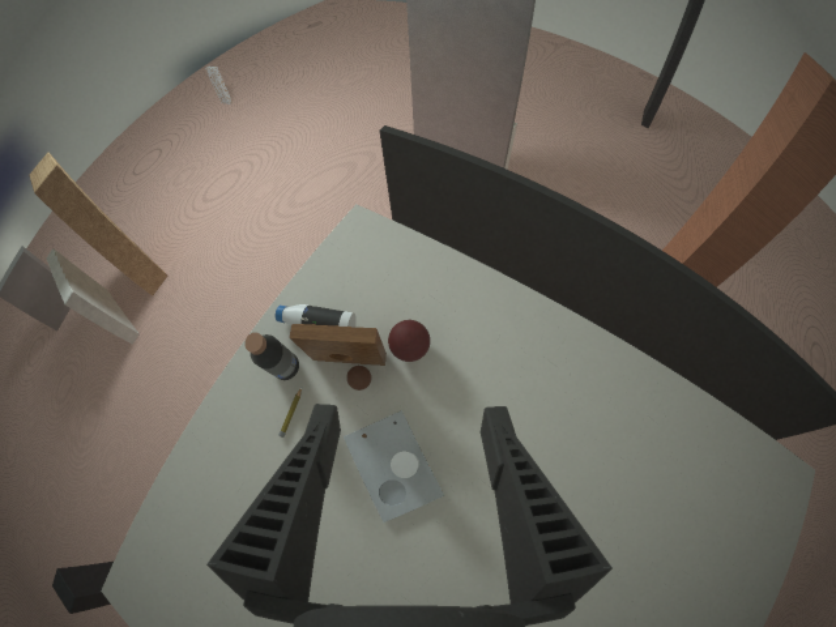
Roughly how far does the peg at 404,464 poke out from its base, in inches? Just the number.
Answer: 2.7
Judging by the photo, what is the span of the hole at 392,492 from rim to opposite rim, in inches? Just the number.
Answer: 1.6
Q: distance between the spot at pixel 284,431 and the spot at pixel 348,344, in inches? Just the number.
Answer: 7.7
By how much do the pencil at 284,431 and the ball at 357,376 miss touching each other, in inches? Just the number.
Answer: 3.2
